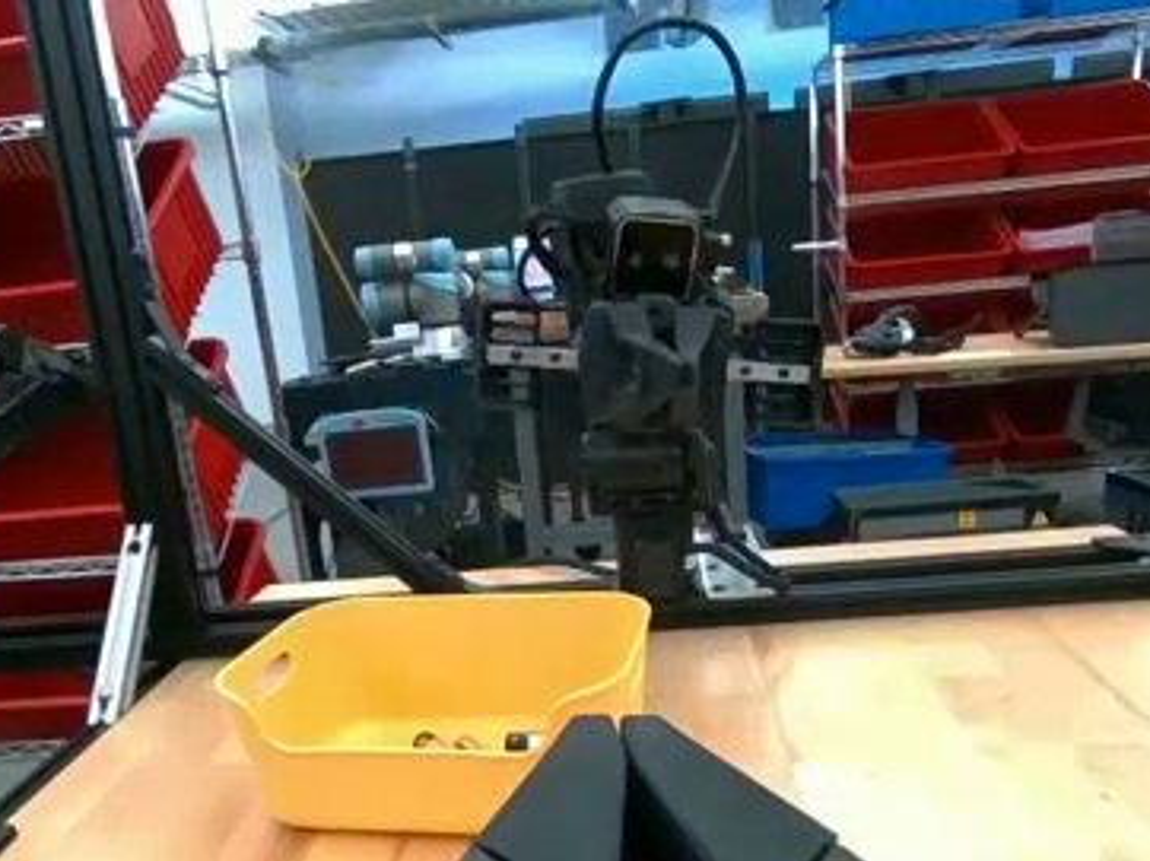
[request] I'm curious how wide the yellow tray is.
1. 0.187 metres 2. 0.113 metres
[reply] 1. 0.187 metres
